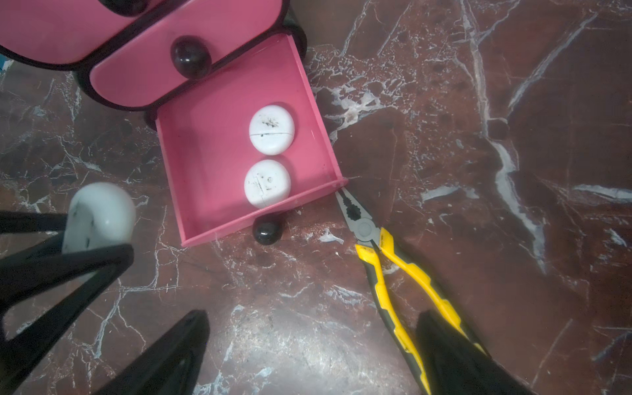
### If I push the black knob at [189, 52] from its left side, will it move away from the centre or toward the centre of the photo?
toward the centre

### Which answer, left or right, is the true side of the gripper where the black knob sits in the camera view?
left

